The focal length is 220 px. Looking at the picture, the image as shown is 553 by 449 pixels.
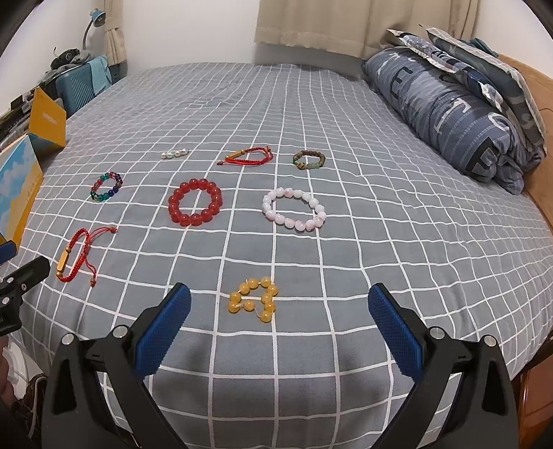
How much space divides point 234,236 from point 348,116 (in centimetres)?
59.0

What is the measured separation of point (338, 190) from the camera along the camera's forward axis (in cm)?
30.2

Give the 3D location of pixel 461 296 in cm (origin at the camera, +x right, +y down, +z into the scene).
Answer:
(22.8, 9.0, 18.9)

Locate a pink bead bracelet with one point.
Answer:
(295, 210)

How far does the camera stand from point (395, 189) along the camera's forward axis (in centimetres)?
32.5

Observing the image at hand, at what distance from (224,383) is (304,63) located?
1.286 meters

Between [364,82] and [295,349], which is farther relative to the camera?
[364,82]

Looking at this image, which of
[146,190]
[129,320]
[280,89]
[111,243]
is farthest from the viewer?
[280,89]

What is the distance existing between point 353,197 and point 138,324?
291 millimetres

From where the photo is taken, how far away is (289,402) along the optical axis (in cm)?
12.2

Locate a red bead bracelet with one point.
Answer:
[195,202]

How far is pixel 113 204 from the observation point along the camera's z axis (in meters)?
0.244

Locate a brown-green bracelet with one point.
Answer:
(309,160)

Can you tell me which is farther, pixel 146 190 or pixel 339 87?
pixel 339 87

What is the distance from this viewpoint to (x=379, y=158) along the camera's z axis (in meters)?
0.405

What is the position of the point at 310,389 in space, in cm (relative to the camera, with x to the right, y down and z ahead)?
(2.4, 12.4, 13.0)

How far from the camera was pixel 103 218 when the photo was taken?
0.228m

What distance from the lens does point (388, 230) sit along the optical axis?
25.9cm

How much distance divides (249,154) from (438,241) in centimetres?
33.0

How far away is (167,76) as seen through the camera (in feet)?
2.651

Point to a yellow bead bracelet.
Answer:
[255,298]
